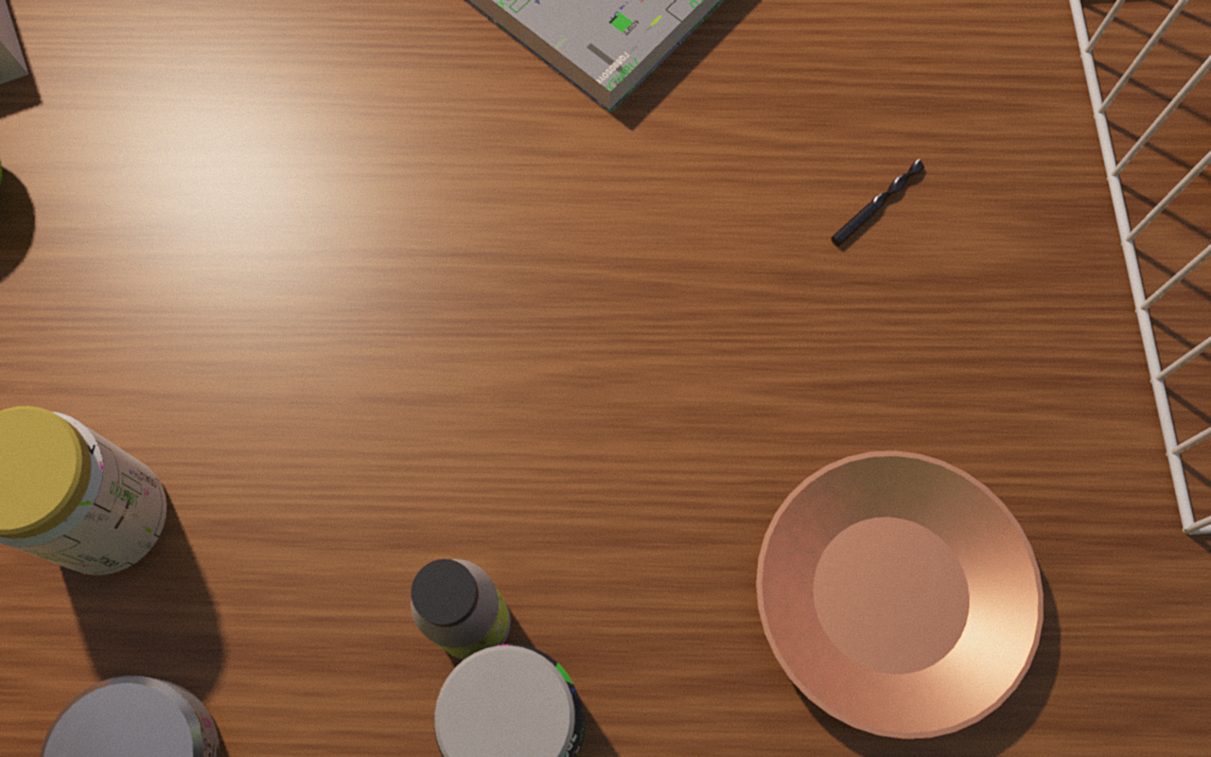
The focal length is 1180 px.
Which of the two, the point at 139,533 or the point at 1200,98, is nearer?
the point at 139,533

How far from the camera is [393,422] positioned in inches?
27.42

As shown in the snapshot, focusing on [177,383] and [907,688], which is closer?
[907,688]

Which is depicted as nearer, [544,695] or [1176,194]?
[544,695]

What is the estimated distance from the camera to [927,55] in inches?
30.48

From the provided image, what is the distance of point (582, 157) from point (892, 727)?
15.27 inches

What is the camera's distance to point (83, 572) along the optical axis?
2.163ft

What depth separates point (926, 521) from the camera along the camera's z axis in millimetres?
671

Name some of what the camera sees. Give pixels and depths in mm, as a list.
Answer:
- plate (900, 594): 660 mm

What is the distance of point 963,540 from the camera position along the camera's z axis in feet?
2.184

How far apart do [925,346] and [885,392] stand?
0.039 meters

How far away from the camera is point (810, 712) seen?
644mm

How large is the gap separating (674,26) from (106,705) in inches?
20.37

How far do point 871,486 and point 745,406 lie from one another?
3.42 inches

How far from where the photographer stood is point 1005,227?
73.5 centimetres

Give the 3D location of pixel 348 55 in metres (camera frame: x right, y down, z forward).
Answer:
(-0.169, -0.213, 0.775)

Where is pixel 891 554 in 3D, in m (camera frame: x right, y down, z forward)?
(0.162, 0.100, 0.667)

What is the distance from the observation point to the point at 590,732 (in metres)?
0.641
